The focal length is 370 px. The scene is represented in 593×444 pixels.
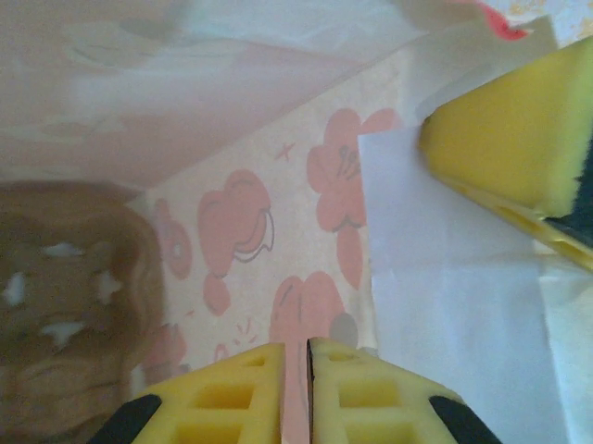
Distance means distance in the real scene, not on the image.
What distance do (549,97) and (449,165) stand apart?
0.022 meters

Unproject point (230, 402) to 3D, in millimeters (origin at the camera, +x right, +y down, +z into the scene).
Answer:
(-11, 33, 66)

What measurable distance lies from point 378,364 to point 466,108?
2.29 inches

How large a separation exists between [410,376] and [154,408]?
0.047 meters

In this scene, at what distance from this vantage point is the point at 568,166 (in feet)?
0.212

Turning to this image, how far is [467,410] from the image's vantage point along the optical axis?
0.059 m

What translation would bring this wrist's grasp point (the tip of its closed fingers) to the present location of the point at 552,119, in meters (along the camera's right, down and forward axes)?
(0.047, -0.054, -0.028)

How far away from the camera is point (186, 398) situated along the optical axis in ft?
0.219

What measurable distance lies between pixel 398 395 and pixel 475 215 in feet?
0.220

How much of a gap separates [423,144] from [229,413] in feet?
0.243

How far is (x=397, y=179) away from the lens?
0.349 ft

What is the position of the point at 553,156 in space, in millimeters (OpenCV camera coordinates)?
(47, -12, 64)

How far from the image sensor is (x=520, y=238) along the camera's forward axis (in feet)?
0.359

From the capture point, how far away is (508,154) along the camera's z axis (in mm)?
70

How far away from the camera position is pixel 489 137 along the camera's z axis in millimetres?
74

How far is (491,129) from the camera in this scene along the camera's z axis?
74 mm

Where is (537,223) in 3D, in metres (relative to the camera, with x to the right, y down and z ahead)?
(0.046, 0.000, 0.067)

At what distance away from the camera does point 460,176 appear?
3.11 inches

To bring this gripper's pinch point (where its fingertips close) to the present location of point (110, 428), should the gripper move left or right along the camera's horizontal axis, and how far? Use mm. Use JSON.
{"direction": "left", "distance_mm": 30}

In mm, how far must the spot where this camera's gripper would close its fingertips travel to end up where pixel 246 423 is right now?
38
